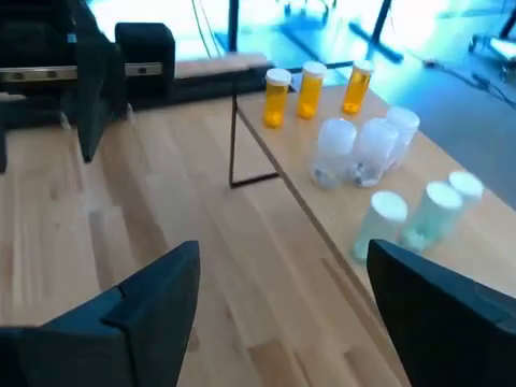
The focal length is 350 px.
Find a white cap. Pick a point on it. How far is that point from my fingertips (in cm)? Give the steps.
Where the fingertips would meet: pixel (290, 253), depth ≈ 10.9 cm
White cap: pixel (339, 130), depth ≈ 30.5 cm
Forward = object depth − fingertip depth = 30.5 − 10.9 = 19.6 cm
Right of the fingertips ≈ 6.2 cm
Down from the fingertips ≈ -7.4 cm
Distance = √(forward² + right² + down²) = √(19.6² + 6.2² + (-7.4)²) = 21.8 cm
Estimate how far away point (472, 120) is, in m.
2.458
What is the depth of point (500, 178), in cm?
203.1
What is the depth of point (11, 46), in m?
0.214
